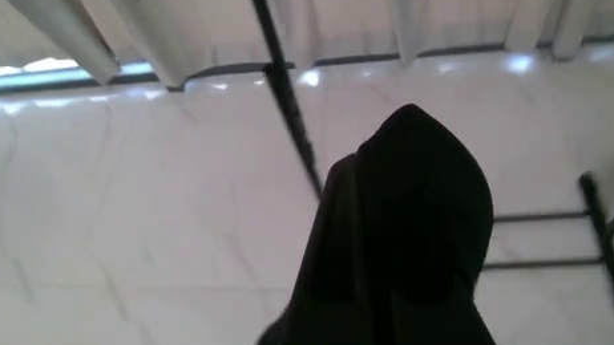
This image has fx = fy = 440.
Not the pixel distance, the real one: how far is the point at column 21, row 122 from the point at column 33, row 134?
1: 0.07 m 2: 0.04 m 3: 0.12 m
3: 0.12 m
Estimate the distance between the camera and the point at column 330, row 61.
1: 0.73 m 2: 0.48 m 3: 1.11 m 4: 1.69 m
4: 1.69 m
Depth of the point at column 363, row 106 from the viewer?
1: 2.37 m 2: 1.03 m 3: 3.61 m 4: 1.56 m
4: 1.56 m
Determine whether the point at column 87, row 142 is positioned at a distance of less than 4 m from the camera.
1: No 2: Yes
2: Yes
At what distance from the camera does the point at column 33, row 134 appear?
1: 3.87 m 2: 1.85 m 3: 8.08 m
2: 1.85 m
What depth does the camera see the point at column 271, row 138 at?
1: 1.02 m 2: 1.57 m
2: 1.57 m
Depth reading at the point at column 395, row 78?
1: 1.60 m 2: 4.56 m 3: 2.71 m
1: 1.60 m
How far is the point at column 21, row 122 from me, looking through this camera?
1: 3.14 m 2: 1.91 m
2: 1.91 m
